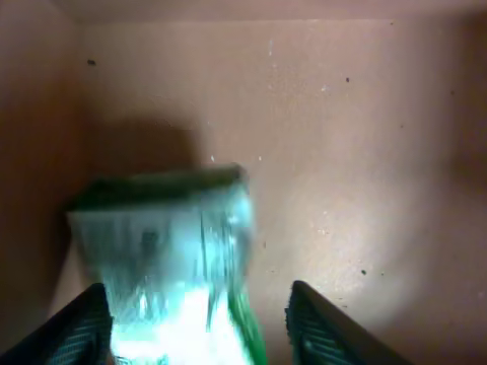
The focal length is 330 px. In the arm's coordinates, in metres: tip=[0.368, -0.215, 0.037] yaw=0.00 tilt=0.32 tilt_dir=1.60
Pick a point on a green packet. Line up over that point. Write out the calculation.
Green packet: at (165, 243)
Where the gripper would land: (198, 285)
Offset right in the picture ≈ -0.010 m
Offset up in the picture ≈ 0.014 m
Picture right, in the arm's axes = (cos(yaw), sin(yaw)) = (cos(0.00), sin(0.00)) = (1.000, 0.000)
Picture up, in the arm's axes = (-sin(yaw), cos(yaw)) = (0.000, 1.000)
Move = offset right × picture right + offset up × picture up = -0.010 × (1.000, 0.000) + 0.014 × (0.000, 1.000) = (-0.010, 0.014) m
Goal = tip + move = (0.368, -0.215) + (-0.010, 0.014) = (0.358, -0.201) m
Distance to move = √((-0.010)² + 0.014²) = 0.017 m
Lined up before moving (within 0.02 m)? 0.017 < 0.02, so yes
